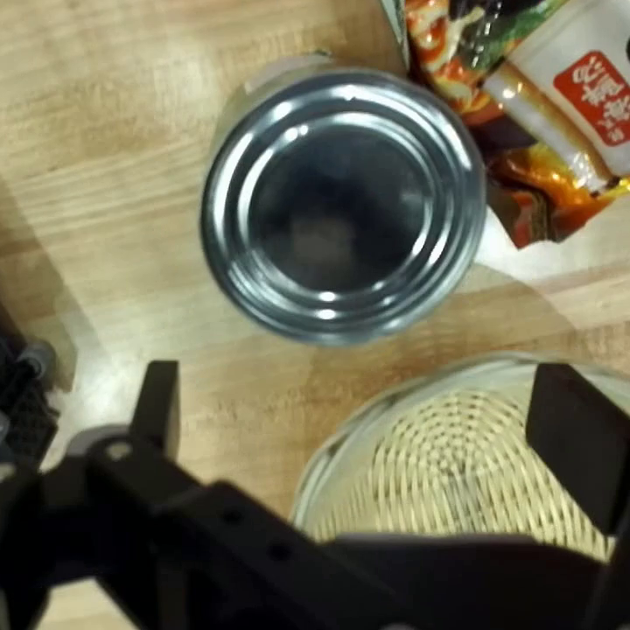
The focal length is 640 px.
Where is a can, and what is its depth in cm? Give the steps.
Location: (345, 189)
Edges: (303, 342), (380, 72)
Apparent size = sqrt((380 - 303)^2 + (342 - 72)^2) = 281 px
Physical size: about 7.1 cm
Distance from the camera = focal length * physical size / apparent size = 640 * 7.1 / 281 = 16.2 cm
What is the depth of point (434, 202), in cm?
16.0
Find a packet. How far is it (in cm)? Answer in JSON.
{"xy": [593, 86], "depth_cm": 17.2}
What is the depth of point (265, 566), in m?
0.08
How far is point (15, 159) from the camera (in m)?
0.22
